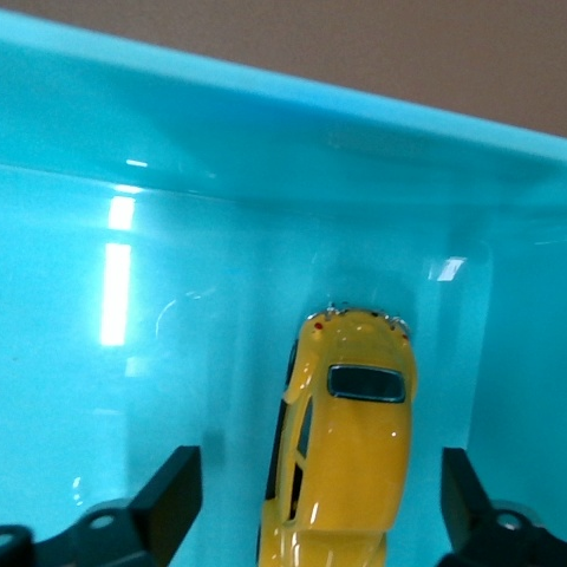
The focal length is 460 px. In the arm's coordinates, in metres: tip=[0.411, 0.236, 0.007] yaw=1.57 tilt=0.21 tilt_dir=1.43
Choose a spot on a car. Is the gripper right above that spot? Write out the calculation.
Car: pixel (341, 454)
Where the gripper would land: (322, 461)
Error right in the image ≈ 0.004 m
Error up in the image ≈ 0.012 m
Image right, in the arm's axes = (cos(yaw), sin(yaw)) = (cos(1.57), sin(1.57)) = (0.001, 1.000)
Image up, in the arm's axes = (-sin(yaw), cos(yaw)) = (-1.000, 0.001)
Move = error right · image right + error up · image up = 0.004 · (0.001, 1.000) + 0.012 · (-1.000, 0.001) = (-0.012, 0.004) m
Target = tip + move = (0.411, 0.236) + (-0.012, 0.004) = (0.399, 0.240) m
Length of the move = √((-0.012)² + 0.004²) = 0.013 m
Lined up (within 0.02 m)? 0.013 < 0.02, so yes
